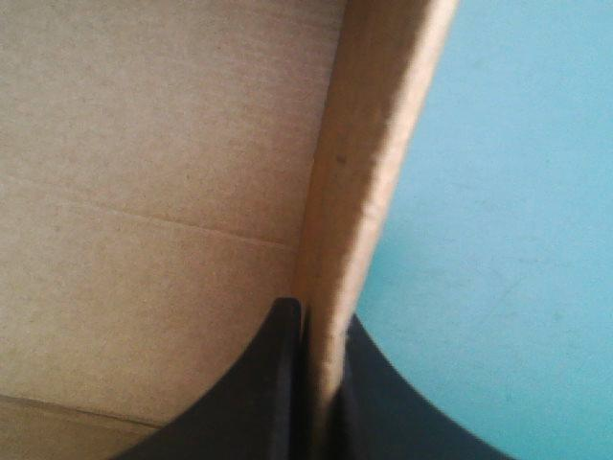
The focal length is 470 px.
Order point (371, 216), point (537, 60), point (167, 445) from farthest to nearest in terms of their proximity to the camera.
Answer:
point (537, 60), point (371, 216), point (167, 445)

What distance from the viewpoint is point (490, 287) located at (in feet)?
0.610

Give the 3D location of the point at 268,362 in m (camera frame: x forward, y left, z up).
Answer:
(0.087, 0.007, -0.028)

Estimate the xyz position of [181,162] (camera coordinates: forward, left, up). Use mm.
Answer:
(180, 47, 17)

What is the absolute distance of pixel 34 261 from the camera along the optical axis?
0.180m

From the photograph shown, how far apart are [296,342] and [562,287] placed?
0.136 metres

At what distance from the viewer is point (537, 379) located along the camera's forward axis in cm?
19.0

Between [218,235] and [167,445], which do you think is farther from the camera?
[218,235]

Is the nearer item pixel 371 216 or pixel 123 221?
pixel 371 216

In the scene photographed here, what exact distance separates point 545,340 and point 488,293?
3.0 cm

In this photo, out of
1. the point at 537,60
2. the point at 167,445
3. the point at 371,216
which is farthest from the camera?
the point at 537,60

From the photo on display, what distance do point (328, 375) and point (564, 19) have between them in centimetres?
15.9

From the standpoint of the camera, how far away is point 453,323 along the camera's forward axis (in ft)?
0.615

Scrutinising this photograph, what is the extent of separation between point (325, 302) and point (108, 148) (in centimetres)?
11.9

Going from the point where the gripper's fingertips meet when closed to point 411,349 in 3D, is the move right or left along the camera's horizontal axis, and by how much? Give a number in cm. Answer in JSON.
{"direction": "right", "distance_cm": 4.1}

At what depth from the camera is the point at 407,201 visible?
182 mm

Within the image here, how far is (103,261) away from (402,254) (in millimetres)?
114

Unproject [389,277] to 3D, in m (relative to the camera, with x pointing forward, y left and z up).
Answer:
(0.185, -0.033, -0.027)

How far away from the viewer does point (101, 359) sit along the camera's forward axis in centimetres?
18.5

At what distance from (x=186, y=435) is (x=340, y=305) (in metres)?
0.041

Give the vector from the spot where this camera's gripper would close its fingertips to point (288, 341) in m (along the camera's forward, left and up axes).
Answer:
(-0.028, 0.005, 0.005)

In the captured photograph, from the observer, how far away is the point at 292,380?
0.290 ft

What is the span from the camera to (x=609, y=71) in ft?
0.581

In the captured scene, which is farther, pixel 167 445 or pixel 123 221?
pixel 123 221

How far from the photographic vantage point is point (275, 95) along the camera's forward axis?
0.586 feet

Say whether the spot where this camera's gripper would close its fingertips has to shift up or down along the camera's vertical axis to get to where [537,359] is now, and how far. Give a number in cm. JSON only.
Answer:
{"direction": "down", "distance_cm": 2.8}

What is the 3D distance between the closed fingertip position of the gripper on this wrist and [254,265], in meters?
0.060
